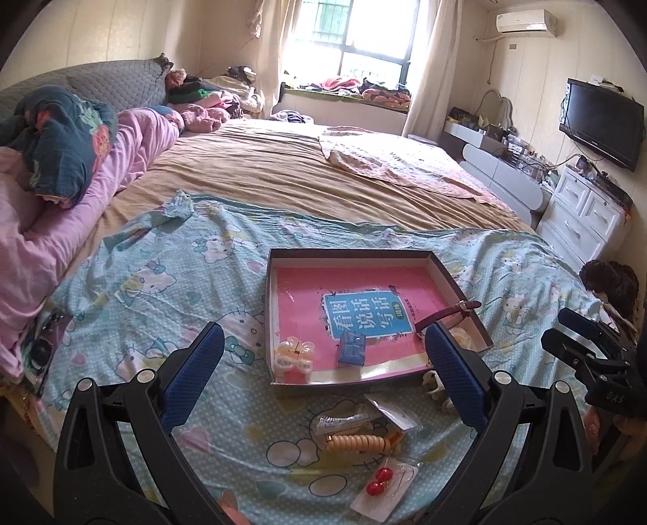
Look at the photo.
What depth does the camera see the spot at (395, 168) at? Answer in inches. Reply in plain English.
The distance between the lens and the spot at (395, 168) is 37.4 inches.
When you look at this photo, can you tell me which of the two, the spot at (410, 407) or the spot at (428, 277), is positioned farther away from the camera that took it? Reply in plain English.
Ranking the spot at (410, 407) and the spot at (428, 277) by depth, the farther comes out as the spot at (428, 277).
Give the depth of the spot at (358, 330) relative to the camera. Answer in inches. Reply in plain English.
The z-distance from the camera to the spot at (358, 330) is 12.8 inches.
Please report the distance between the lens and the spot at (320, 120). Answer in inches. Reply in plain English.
The spot at (320, 120) appears at a camera distance of 98.8 inches.
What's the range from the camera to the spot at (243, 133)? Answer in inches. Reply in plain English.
The range from the camera to the spot at (243, 133) is 46.8 inches.
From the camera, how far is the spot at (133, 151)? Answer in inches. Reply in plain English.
Measured from the camera, the spot at (133, 151) is 23.3 inches away.
